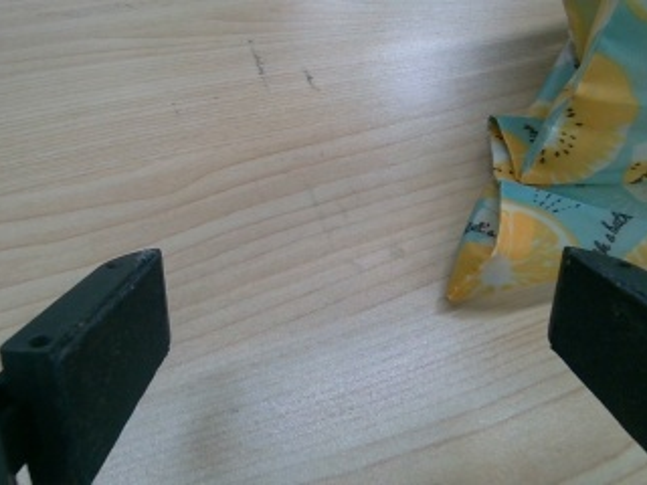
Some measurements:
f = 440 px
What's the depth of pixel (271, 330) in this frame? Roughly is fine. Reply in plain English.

It's roughly 14 cm from the lens.

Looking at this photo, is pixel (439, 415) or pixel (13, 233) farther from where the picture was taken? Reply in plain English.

Pixel (13, 233) is further.

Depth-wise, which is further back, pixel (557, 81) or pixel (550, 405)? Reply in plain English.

Pixel (557, 81), I'd say.

